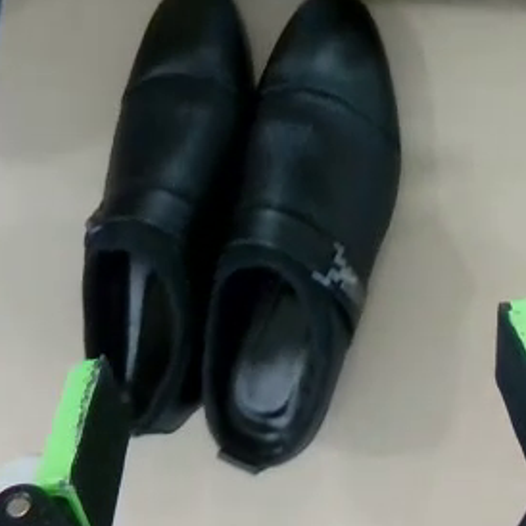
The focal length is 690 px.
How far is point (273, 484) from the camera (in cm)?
43.1
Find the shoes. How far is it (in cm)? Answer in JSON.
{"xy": [244, 221], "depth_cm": 35.1}
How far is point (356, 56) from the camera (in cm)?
38.0
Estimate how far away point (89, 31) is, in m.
0.462
